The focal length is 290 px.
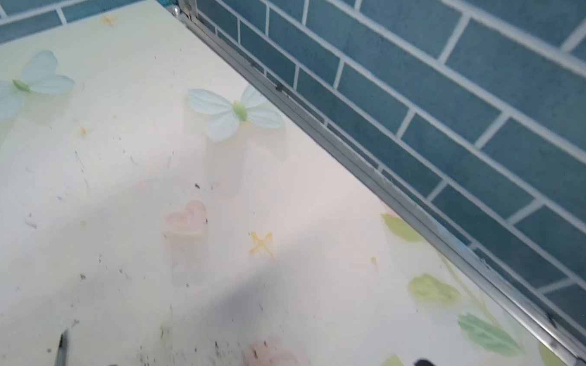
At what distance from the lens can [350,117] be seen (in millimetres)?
366

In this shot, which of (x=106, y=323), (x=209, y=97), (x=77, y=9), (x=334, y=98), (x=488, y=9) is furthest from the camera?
(x=77, y=9)

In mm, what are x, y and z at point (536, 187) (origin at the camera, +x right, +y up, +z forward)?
(192, -5, 254)

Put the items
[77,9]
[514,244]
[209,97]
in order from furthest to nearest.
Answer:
[77,9] → [209,97] → [514,244]

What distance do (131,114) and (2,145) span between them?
121mm

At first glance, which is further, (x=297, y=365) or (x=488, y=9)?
(x=488, y=9)

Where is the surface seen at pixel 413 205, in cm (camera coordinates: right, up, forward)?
(13.3, -2.6, 34.4)

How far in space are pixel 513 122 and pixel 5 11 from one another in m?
0.563

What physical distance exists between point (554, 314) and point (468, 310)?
0.382 ft

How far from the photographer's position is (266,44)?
418mm

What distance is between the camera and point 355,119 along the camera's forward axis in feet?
1.184

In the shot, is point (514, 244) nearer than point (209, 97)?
Yes

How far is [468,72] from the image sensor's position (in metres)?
0.253

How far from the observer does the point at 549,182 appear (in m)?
0.247

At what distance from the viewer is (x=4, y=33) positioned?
0.362m

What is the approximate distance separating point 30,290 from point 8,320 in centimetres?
2.2

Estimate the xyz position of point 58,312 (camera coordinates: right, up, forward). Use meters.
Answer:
(-0.170, -0.088, 0.187)

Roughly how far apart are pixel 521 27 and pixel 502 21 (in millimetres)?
12

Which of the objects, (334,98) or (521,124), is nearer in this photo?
(521,124)

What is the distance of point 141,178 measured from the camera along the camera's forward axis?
0.862 feet

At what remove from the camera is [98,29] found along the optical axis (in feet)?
1.248

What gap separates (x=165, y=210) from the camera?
0.811 feet

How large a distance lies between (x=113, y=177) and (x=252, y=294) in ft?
0.544
